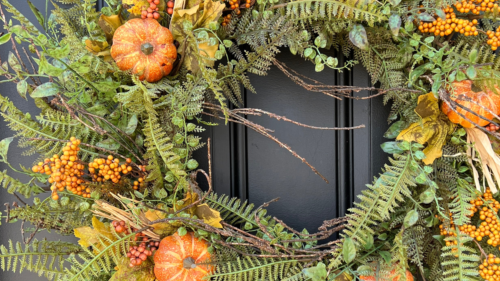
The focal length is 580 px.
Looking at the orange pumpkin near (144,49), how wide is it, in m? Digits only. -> 0.082
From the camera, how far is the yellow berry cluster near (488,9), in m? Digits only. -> 0.721
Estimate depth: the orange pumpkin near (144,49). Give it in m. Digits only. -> 0.709
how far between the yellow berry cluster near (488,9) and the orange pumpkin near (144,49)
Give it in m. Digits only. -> 0.427
